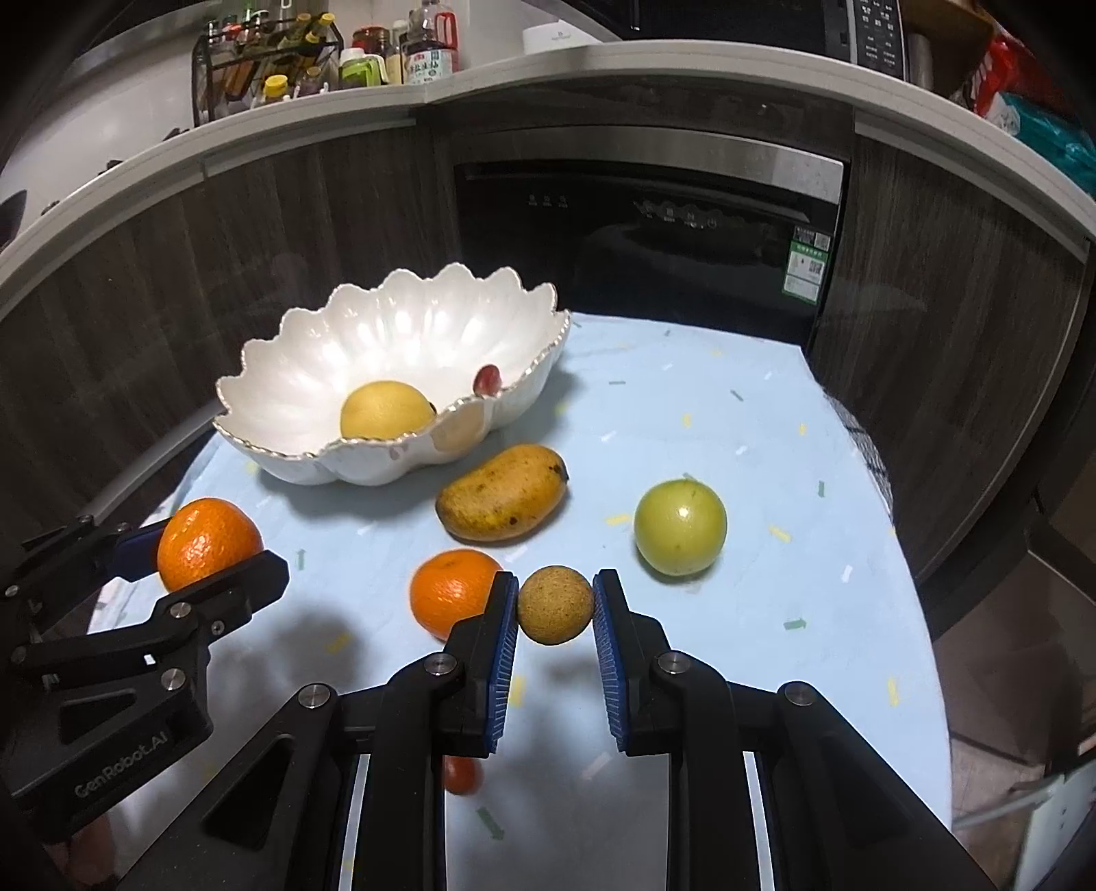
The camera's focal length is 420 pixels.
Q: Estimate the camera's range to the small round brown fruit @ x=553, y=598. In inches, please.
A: 4.3 inches
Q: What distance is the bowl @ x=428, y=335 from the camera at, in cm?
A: 38.5 centimetres
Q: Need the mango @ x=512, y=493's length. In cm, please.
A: 7.3 centimetres
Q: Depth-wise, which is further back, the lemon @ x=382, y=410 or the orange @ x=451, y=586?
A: the lemon
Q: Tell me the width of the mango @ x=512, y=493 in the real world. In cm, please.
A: 4.4 centimetres
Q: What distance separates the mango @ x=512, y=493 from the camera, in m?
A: 0.219 metres
